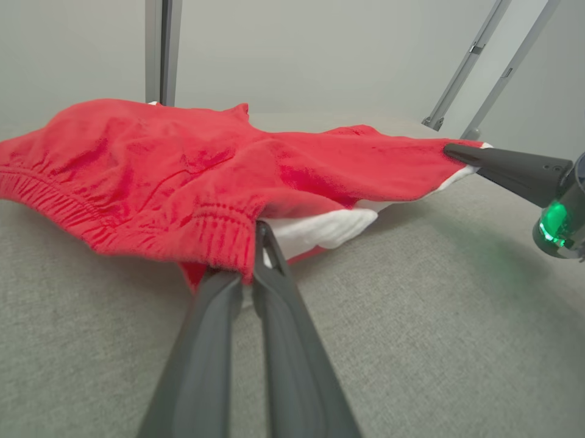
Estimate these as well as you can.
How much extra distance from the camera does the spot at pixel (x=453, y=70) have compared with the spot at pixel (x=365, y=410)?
0.926 m

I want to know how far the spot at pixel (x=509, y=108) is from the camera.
1.054 m

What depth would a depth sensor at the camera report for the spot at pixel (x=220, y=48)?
0.582 m

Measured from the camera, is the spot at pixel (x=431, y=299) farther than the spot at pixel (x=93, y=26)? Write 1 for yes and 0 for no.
0

